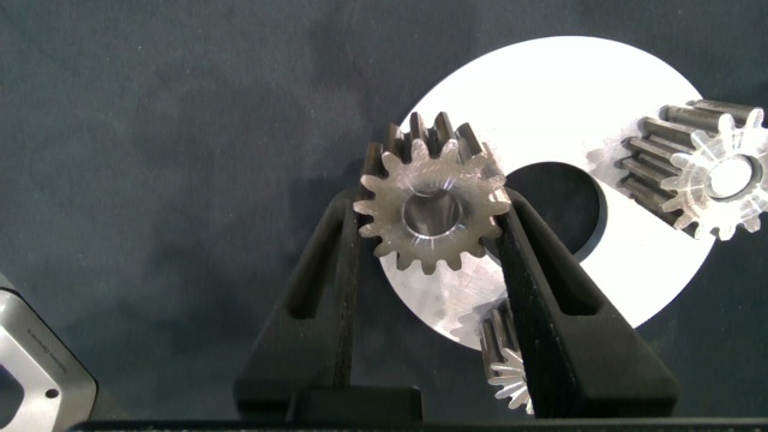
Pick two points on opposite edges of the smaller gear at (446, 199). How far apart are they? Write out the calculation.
Physical size ≈ 3.5 cm
Edge pixels: (368, 172), (494, 216)
Size in the image = sqrt((494 - 368)^2 + (216 - 172)^2) = 133 px
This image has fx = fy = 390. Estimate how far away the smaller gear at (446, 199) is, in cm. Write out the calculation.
Distance from the camera = focal length * physical size / size in the image = 390 * 3.5 / 133 = 10.3 cm
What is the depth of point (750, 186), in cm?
11.5
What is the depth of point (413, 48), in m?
0.143
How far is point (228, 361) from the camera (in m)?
0.207
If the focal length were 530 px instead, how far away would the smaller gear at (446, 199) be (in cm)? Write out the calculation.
Distance from the camera = focal length * physical size / size in the image = 530 * 3.5 / 133 = 13.9 cm
